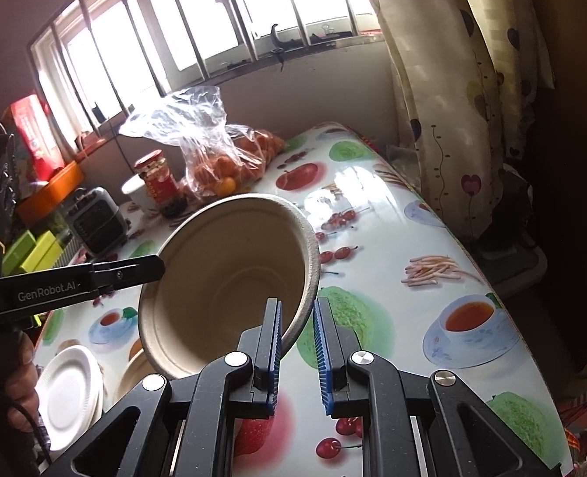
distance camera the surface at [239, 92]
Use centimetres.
62.1

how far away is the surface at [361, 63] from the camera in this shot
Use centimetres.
58.2

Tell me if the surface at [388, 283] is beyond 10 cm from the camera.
Yes.

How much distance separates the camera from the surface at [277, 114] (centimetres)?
65.9

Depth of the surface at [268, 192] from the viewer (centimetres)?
47.4

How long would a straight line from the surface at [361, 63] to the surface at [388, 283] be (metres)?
0.606

